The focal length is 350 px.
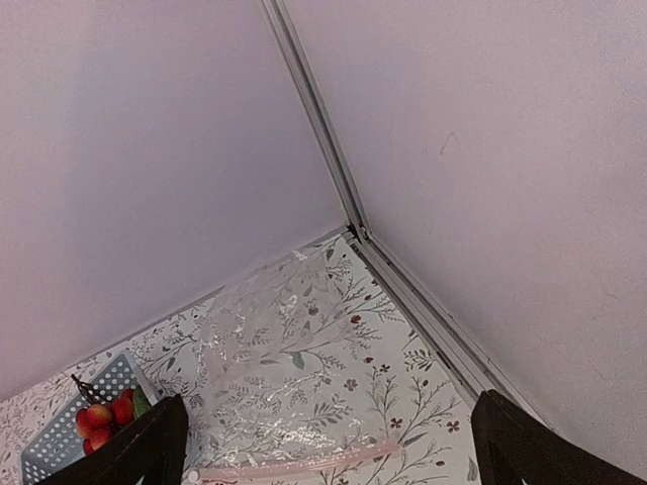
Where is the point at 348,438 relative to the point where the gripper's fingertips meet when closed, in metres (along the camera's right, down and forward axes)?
(0.024, 0.165, 0.242)

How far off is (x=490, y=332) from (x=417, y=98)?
0.847ft

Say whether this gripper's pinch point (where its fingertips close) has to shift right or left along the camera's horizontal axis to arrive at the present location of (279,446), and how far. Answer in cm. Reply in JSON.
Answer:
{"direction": "left", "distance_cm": 5.4}

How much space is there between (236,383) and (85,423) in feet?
0.782

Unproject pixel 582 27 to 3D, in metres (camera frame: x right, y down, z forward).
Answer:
(0.117, -0.096, 0.104)

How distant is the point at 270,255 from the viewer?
67.9 centimetres

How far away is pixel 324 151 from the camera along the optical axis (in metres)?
0.613

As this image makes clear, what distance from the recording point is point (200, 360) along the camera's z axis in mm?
511

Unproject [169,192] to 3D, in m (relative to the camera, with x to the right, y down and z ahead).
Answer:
(-0.275, -0.085, 0.563)

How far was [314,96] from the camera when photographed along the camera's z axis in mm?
551

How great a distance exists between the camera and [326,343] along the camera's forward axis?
0.461 meters

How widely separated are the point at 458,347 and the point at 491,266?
0.133m

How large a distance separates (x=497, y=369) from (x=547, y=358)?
0.311ft

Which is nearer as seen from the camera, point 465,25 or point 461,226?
point 465,25

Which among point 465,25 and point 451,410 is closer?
point 465,25

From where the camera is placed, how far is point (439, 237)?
385 mm

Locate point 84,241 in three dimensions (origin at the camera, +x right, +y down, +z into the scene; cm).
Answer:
(-45.4, 0.3, 54.3)

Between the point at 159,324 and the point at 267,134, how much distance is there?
43.0cm

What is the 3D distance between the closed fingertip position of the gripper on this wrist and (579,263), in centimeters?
18.8

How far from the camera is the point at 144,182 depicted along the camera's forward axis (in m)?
0.540

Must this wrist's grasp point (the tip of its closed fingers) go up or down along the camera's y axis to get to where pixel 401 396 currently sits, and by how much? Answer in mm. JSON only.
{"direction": "down", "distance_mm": 124}

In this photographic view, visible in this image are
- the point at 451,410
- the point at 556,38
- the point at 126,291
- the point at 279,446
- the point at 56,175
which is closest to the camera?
the point at 556,38

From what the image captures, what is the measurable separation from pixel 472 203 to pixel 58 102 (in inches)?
24.80

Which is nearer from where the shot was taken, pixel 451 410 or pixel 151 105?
pixel 451 410

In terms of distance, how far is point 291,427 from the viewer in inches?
14.50

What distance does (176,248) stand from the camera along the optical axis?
0.610m

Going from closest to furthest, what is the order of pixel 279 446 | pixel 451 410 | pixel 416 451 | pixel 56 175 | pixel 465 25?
pixel 465 25, pixel 416 451, pixel 451 410, pixel 279 446, pixel 56 175
